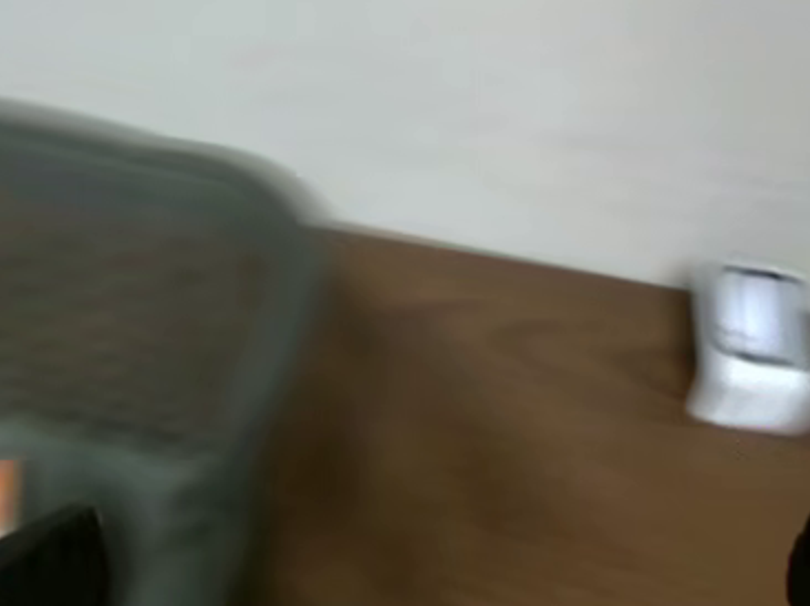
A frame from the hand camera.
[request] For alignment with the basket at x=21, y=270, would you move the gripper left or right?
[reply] Left!
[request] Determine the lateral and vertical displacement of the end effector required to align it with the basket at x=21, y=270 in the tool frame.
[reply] The gripper should go 237 mm to the left and 93 mm down.
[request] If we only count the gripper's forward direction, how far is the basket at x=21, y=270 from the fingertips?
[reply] Still 293 mm.
